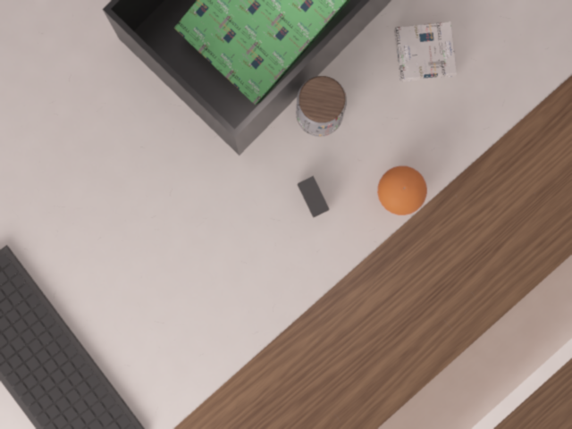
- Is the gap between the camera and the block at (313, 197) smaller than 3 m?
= Yep
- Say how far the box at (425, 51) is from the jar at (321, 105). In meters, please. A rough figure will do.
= 0.2
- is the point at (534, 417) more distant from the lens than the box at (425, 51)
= Yep
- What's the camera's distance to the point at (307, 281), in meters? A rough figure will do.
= 2.3
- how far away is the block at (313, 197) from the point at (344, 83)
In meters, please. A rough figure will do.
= 0.2
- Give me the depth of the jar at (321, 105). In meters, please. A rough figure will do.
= 2.2
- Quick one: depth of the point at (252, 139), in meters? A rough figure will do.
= 2.3
